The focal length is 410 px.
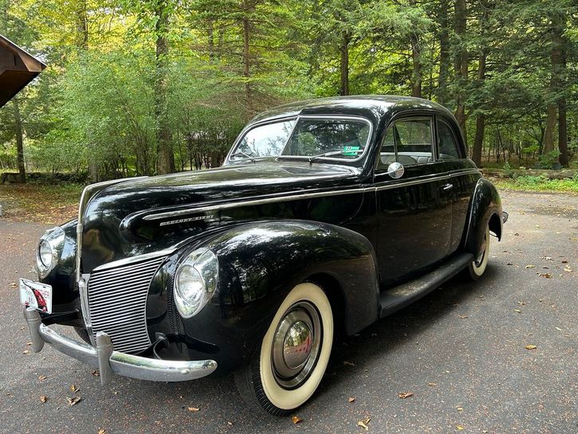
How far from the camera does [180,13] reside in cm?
1133

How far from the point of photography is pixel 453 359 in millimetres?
2872

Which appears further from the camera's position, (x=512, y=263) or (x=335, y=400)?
(x=512, y=263)

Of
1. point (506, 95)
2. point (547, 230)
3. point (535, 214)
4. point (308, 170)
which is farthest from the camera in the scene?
point (506, 95)

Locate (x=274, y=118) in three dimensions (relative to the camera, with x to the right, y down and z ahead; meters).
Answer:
(-0.13, -0.90, 3.75)

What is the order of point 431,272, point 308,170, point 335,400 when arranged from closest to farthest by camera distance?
1. point 335,400
2. point 308,170
3. point 431,272

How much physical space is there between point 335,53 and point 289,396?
15.1 metres

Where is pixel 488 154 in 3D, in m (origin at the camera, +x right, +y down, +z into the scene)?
(15.05, -4.74, 31.16)

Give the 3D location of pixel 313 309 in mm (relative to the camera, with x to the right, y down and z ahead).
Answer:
(145, 545, 2440)

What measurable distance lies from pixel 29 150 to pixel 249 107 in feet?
31.8

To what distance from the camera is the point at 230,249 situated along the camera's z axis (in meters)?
2.06

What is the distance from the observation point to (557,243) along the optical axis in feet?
20.0

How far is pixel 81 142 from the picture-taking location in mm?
12259

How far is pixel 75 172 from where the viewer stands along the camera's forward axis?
18677 millimetres

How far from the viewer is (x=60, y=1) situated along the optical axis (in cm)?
1531

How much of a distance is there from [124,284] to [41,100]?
58.5 feet

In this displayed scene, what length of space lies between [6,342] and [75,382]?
3.51 feet

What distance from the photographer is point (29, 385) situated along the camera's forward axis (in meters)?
2.69

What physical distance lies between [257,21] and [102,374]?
1122 centimetres

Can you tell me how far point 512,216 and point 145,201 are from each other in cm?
808

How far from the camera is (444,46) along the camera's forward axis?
16.4m

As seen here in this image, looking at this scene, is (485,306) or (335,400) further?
(485,306)

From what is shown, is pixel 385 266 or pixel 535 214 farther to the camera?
pixel 535 214
